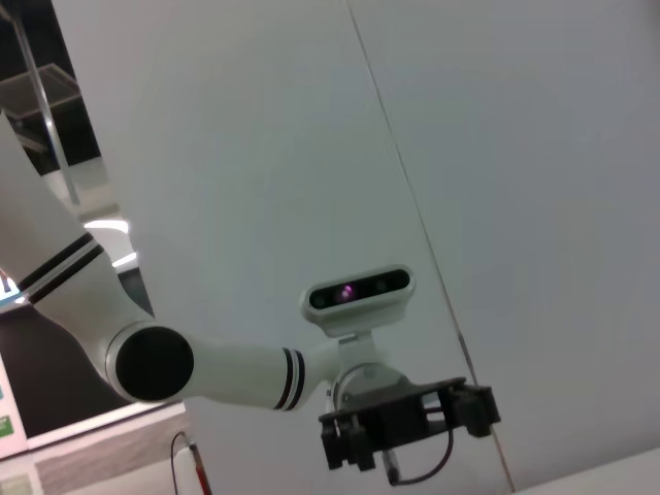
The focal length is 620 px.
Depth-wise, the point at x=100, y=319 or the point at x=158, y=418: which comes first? the point at x=100, y=319
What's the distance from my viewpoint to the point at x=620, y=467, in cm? 78.1 cm
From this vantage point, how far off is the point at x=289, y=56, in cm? 89.2 cm
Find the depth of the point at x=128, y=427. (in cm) 408.7 cm
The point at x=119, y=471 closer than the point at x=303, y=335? no
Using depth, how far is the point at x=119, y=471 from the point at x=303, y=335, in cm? 311.6 cm
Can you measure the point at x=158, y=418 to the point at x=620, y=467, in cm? 365.2 cm
